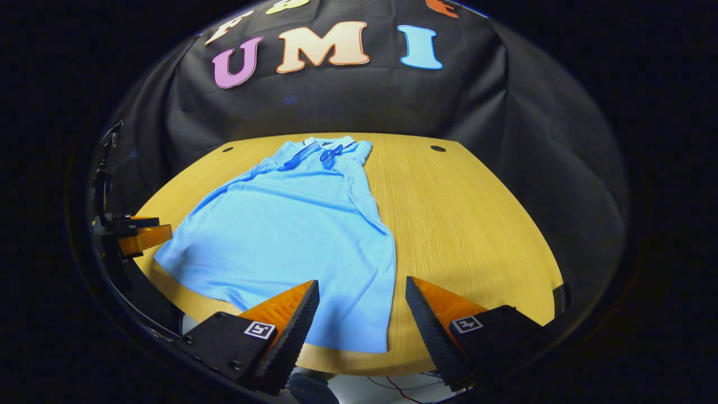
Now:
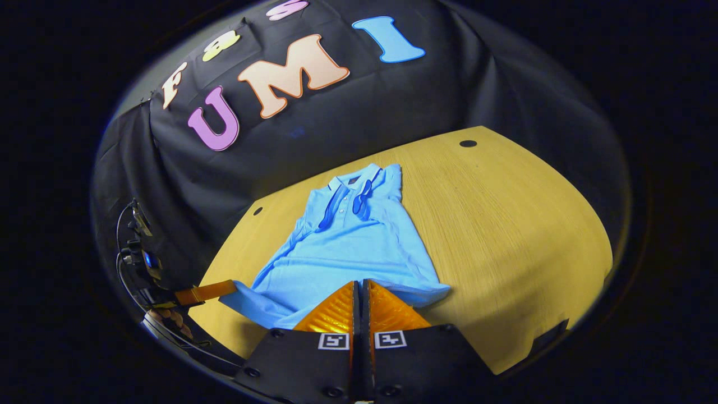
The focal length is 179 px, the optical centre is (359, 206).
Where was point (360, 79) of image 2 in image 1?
[374, 69]
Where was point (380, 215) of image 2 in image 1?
[342, 168]
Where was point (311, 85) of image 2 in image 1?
[331, 59]
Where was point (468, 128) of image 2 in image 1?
[445, 140]
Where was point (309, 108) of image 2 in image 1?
[319, 76]
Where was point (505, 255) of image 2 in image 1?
[441, 222]
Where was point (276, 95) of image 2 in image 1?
[300, 57]
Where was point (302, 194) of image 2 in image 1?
[275, 145]
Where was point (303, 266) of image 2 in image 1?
[255, 193]
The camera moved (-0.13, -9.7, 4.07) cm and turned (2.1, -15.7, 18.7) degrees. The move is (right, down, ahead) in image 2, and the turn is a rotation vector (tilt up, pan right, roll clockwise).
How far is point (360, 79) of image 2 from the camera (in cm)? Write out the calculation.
Match in image 1: (374, 69)
Lens distortion: too large to triangulate
Depth by eye ≈ 44.2 cm
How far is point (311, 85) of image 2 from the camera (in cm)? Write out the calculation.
Match in image 1: (331, 59)
Lens distortion: too large to triangulate
Depth by eye ≈ 44.8 cm
